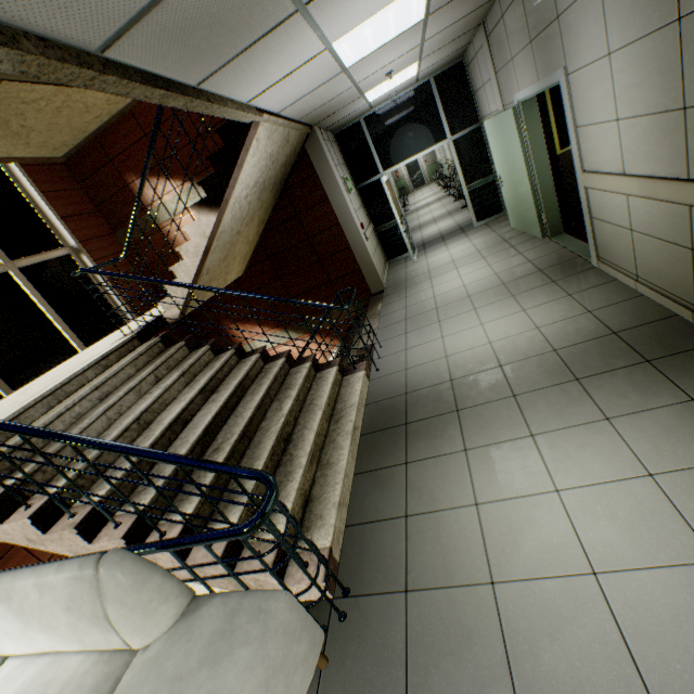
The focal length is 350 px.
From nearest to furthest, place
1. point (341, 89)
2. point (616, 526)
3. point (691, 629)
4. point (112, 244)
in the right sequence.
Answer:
point (691, 629) → point (616, 526) → point (341, 89) → point (112, 244)

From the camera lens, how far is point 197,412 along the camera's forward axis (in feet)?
11.8

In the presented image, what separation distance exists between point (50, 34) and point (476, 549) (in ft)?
11.3

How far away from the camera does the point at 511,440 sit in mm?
2658

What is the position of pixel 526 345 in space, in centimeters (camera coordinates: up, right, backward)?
(2, 185, -358)

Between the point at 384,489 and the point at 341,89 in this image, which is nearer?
the point at 384,489

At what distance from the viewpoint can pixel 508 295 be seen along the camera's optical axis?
4688 millimetres

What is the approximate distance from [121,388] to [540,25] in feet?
19.1

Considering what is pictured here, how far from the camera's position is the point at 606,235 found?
381 cm

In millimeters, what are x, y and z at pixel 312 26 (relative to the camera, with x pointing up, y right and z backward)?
(2559, -273, -2771)

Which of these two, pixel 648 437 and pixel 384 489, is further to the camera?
pixel 384 489

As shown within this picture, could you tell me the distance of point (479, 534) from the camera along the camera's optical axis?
2.17 metres

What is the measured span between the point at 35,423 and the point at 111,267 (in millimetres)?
5261

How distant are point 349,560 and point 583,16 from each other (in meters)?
4.68

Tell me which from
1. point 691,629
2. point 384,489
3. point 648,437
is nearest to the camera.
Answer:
point 691,629

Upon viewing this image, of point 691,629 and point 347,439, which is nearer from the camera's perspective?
point 691,629

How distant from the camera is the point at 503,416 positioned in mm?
2896

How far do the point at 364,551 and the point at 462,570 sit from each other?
2.24 feet

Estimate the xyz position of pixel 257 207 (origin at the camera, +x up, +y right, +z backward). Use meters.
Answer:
(2.35, -1.51, -5.86)

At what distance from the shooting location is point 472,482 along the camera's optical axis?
8.22 feet

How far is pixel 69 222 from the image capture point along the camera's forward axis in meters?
6.85

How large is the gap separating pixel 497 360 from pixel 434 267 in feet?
13.2

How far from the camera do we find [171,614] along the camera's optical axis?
1842 mm
